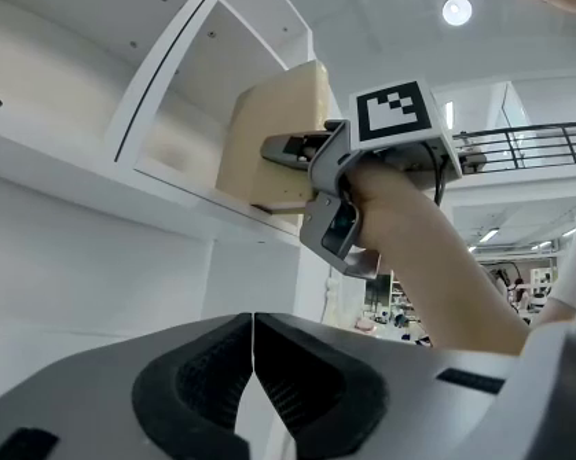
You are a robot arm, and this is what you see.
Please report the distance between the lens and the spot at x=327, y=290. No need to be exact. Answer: 108 centimetres.
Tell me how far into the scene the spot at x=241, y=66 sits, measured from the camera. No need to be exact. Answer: 32 centimetres.
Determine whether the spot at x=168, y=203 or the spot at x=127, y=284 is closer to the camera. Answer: The spot at x=168, y=203.
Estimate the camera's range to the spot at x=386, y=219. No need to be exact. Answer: 16 centimetres.
